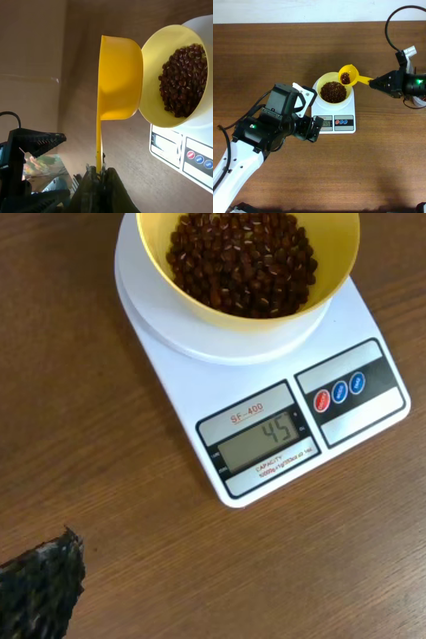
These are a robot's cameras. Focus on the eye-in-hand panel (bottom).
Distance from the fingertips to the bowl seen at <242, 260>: 19.4cm.
